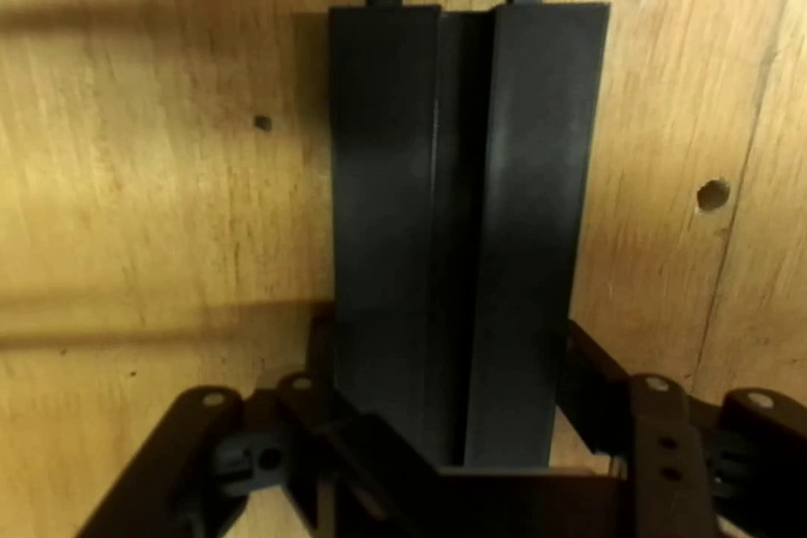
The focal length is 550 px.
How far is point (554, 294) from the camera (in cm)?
14.6
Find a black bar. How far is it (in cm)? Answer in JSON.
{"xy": [548, 36], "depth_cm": 12.3}
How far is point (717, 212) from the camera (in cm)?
16.6
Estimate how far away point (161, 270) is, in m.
0.15
